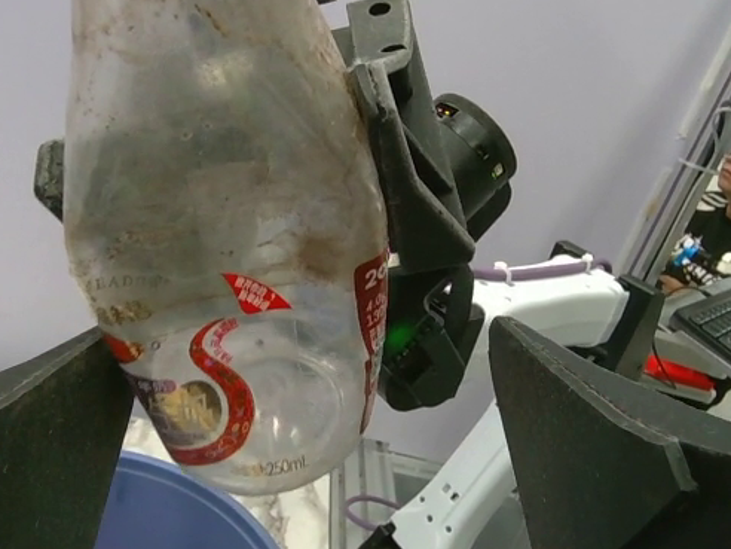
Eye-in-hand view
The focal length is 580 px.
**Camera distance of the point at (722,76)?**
Roughly 647 mm from the viewpoint.

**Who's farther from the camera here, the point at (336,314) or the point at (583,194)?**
It would be the point at (583,194).

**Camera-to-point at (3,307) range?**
I'd estimate 743 mm.

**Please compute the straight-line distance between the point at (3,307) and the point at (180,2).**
Somewhere around 806 mm.

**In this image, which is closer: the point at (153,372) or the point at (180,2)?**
The point at (180,2) is closest.

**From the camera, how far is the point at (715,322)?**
About 654 mm from the camera.

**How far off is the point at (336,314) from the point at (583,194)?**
About 661 mm.

